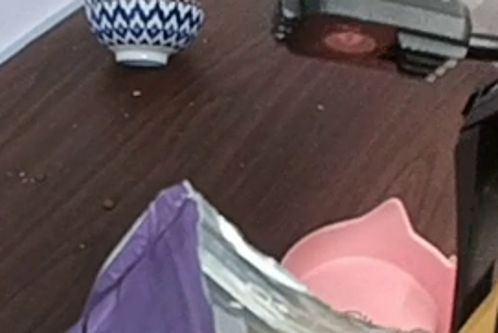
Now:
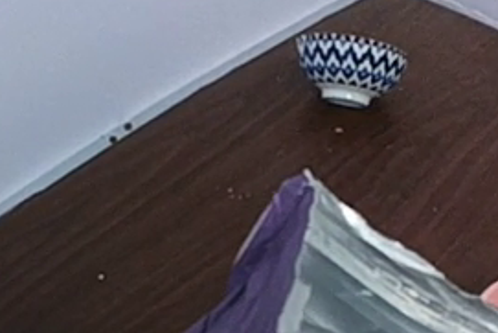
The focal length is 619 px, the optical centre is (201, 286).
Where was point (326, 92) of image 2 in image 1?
[120, 56]
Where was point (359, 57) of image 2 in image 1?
[148, 15]
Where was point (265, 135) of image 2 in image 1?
[59, 109]
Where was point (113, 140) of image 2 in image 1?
out of view
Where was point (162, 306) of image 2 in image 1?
out of view
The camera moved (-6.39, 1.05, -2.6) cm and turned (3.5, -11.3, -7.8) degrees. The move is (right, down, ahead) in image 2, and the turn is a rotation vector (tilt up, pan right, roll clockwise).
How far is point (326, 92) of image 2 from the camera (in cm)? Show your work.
In image 1: (120, 56)
Lens distortion: too large to triangulate
Depth by eye: about 59.7 cm
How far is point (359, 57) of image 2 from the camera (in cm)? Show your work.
In image 1: (148, 15)
Lens distortion: too large to triangulate
Depth by eye: about 54.3 cm
